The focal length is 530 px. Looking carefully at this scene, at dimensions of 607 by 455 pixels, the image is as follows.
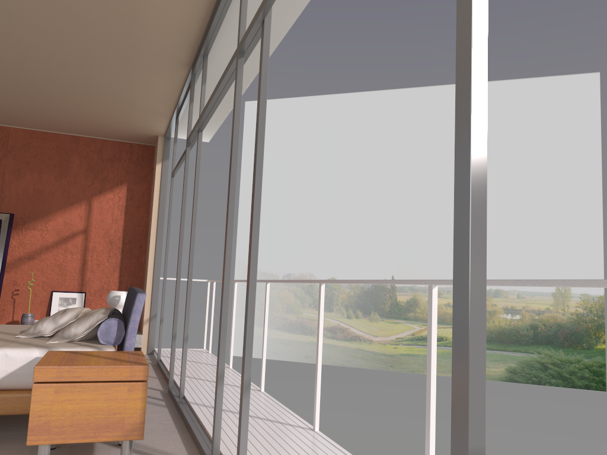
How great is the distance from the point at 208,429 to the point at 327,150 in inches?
874

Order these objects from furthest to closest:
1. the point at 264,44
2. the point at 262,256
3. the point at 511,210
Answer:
1. the point at 262,256
2. the point at 511,210
3. the point at 264,44

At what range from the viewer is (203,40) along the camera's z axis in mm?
4593

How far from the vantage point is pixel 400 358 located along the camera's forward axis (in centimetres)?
2267

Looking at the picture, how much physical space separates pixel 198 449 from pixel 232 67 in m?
2.37

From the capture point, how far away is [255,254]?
2.56 meters

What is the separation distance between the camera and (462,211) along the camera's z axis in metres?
0.96

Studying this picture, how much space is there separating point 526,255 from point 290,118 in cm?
1255

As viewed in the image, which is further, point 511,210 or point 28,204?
point 511,210

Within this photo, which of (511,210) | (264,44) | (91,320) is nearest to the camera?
(264,44)

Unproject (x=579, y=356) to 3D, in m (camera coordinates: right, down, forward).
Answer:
(10.72, 5.03, 20.42)

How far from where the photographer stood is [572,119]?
850 inches

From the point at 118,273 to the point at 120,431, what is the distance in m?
5.46

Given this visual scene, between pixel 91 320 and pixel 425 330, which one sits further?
pixel 425 330

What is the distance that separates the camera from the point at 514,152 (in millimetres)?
22162

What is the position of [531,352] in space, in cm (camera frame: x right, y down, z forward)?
(911, 501, 2101)

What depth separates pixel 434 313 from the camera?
2.36 metres

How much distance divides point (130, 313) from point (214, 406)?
114 centimetres

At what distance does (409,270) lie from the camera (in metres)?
23.0

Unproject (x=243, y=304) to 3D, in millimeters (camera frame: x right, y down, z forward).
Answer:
(-2881, 3741, 25424)

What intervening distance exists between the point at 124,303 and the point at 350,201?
19.5 metres

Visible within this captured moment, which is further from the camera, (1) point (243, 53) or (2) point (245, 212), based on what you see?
(2) point (245, 212)

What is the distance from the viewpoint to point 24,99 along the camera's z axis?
642cm
